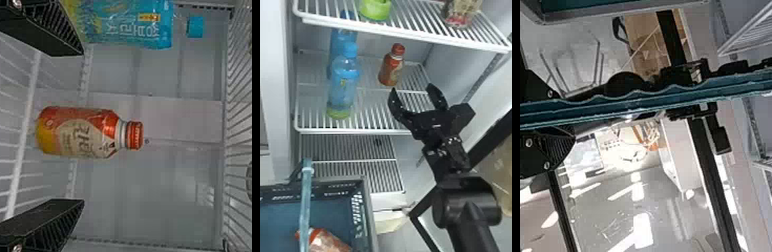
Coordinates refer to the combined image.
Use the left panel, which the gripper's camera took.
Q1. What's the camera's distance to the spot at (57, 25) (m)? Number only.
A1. 0.156

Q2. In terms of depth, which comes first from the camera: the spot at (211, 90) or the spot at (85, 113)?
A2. spot at (85, 113)

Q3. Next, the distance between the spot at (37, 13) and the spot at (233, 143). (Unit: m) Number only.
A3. 0.376

